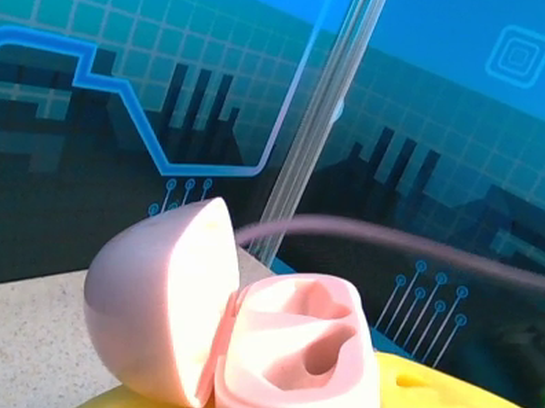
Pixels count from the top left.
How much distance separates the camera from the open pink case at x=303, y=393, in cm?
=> It's 6.1 cm away.
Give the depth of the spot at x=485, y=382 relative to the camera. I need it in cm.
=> Roughly 19.7 cm from the viewpoint.
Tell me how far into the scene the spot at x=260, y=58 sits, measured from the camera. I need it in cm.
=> Looks like 77.2 cm.
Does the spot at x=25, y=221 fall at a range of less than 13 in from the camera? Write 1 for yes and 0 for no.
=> 0
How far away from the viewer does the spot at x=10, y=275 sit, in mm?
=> Somewhere near 637 mm.
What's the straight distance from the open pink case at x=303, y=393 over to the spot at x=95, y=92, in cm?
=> 59.7 cm
